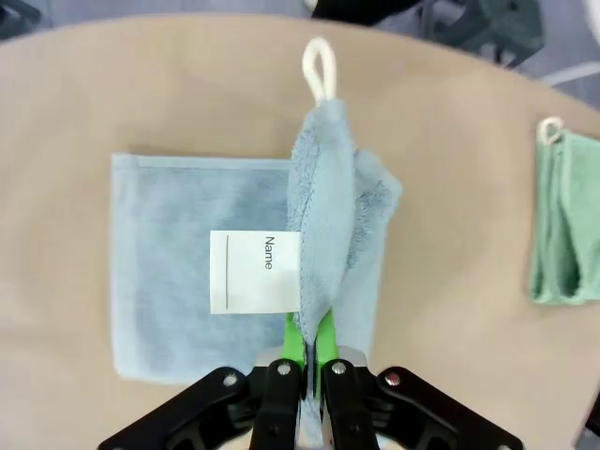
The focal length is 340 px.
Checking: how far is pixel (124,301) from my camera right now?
About 24.5 centimetres
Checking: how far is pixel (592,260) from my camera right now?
About 26.3 centimetres
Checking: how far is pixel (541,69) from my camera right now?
About 118.3 centimetres
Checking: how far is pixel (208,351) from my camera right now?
About 25.8 centimetres
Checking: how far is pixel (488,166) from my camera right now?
About 26.5 centimetres
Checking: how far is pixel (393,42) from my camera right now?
About 24.3 centimetres
